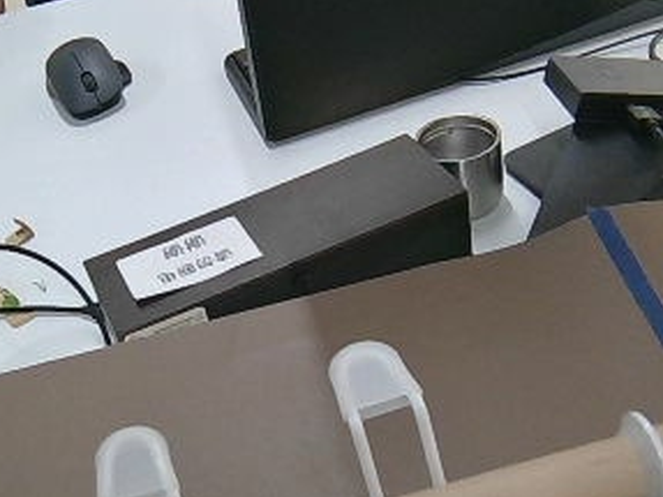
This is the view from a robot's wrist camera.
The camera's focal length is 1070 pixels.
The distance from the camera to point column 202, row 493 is 45.3 centimeters.
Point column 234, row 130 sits 88.8 centimeters from the camera.
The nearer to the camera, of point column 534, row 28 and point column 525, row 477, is point column 525, row 477.
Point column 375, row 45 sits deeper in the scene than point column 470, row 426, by 14.1 centimeters.
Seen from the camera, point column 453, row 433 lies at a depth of 46.0 centimeters.
